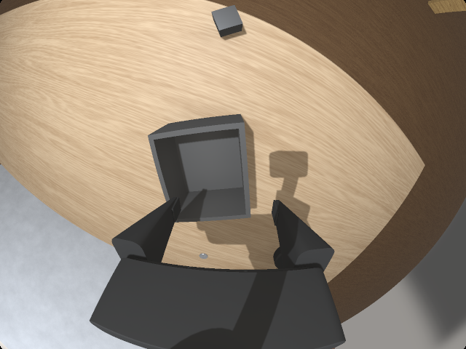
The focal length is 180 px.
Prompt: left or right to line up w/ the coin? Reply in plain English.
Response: In this image, the coin sits on the gripper's left.

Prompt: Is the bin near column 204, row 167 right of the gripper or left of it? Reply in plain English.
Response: To reach the bin, the hand has to go left.

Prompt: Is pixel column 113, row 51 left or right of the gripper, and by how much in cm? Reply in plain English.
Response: For the fingers to line up with pixel column 113, row 51, the hand should shift 17.2 cm to the left.

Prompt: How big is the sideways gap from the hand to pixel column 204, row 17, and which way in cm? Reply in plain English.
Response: The TCP must translate sideways to align with pixel column 204, row 17, by 3.2 cm to the left.

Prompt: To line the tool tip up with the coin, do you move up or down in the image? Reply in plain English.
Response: As shown by the wrist cam, the gripper reaches the coin in aim by moving down.

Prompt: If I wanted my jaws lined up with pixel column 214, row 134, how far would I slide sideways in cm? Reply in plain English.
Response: Measured sideways from the fingers, the position of pixel column 214, row 134 is 2.1 cm to the left.

